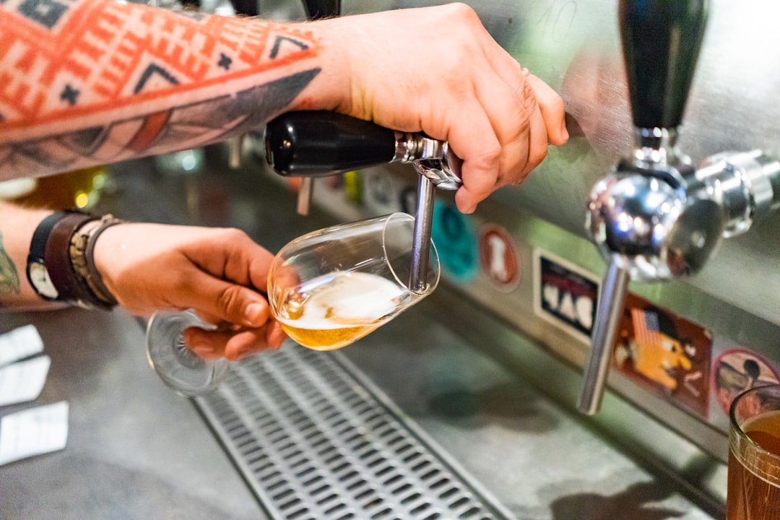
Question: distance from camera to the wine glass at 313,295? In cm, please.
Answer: 48.3

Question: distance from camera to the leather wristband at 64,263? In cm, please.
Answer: 59.3

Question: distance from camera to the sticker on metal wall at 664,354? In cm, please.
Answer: 55.0

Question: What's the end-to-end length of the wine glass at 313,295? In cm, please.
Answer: 15.8

